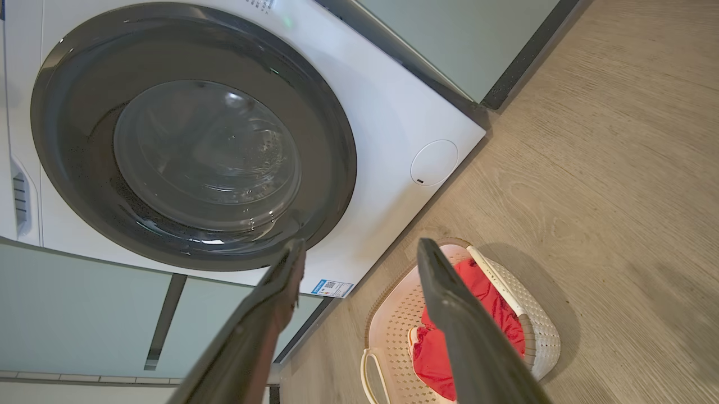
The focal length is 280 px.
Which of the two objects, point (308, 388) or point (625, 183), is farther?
point (308, 388)

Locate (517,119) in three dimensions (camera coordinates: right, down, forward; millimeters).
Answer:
(337, -170, 571)

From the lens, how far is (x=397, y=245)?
754 millimetres

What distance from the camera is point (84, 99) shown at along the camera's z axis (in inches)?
14.22

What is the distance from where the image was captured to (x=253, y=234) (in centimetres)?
59.8

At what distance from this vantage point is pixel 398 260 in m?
0.739

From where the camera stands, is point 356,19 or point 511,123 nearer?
point 356,19

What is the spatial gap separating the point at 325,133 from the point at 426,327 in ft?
1.356

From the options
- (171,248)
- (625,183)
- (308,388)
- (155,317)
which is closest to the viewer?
(625,183)

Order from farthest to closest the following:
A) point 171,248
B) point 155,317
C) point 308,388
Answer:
point 308,388
point 155,317
point 171,248

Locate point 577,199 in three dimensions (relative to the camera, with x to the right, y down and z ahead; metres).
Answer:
(0.354, -0.002, 0.433)

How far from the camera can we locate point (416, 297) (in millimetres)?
534

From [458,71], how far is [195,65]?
43.0 centimetres

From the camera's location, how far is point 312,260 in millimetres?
697

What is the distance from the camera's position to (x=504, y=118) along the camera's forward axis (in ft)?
1.959

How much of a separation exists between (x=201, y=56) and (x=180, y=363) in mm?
952

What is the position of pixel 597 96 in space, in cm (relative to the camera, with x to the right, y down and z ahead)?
(41.0, -17.7, 45.3)

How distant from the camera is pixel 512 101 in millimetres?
597

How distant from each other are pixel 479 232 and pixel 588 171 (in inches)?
8.31

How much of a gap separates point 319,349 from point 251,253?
0.519 meters

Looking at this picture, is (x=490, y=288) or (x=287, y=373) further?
(x=287, y=373)

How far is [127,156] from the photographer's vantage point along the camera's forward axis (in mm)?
446

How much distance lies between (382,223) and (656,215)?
18.56 inches
